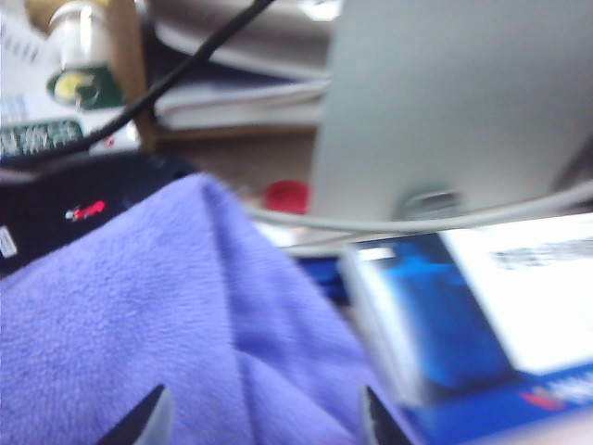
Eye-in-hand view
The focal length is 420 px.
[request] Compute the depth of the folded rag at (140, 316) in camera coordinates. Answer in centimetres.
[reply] 14.6 centimetres
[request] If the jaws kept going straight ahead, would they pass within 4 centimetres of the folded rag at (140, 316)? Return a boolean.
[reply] false
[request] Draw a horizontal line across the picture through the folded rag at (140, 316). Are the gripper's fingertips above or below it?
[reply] below
